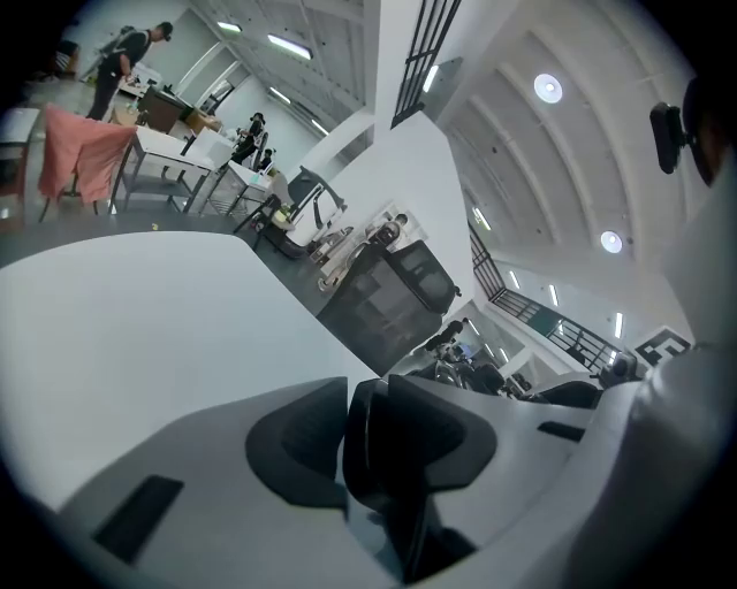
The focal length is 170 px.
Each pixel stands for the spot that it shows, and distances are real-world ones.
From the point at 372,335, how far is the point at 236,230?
1877mm

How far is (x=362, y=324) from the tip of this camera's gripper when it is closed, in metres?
0.629

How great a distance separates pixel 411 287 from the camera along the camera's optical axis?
28.71 inches

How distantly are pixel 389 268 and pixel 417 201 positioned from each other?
120.45 inches

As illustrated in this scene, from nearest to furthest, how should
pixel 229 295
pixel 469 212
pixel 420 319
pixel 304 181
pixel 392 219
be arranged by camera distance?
pixel 229 295 < pixel 420 319 < pixel 304 181 < pixel 392 219 < pixel 469 212

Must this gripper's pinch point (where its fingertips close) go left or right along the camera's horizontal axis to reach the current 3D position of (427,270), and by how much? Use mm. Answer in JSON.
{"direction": "right", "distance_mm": 254}

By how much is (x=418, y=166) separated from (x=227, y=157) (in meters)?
4.097

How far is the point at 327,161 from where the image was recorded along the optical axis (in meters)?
2.332

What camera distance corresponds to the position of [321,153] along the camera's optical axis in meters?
2.161

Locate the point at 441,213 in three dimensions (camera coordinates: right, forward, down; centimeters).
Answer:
(151.3, 320.1, -152.6)

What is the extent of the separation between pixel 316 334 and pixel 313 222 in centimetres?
208.2

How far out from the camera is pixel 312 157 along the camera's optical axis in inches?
84.57

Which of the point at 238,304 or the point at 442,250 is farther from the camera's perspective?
the point at 442,250

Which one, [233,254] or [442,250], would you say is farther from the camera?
[442,250]

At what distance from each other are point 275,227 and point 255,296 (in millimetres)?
2087

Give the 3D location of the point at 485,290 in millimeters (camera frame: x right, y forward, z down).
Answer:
(3858, 5026, 58)

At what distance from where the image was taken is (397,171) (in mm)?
2995

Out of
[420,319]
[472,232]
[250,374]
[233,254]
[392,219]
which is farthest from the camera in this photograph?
[472,232]

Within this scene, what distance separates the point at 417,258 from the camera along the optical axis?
2.276 feet

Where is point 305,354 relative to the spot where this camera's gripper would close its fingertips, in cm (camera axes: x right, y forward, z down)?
(-13.1, 22.0, 8.1)

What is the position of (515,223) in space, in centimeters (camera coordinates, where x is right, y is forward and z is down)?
(529.7, 488.1, -232.2)

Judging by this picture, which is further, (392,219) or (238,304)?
(392,219)

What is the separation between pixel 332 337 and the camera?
0.439 m

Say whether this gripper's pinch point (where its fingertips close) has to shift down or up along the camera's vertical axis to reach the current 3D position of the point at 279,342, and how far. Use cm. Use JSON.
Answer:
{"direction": "down", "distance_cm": 4.7}

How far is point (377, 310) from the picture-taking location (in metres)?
0.731

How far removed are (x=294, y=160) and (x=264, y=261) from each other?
407.9 cm

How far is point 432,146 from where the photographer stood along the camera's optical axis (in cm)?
284.7
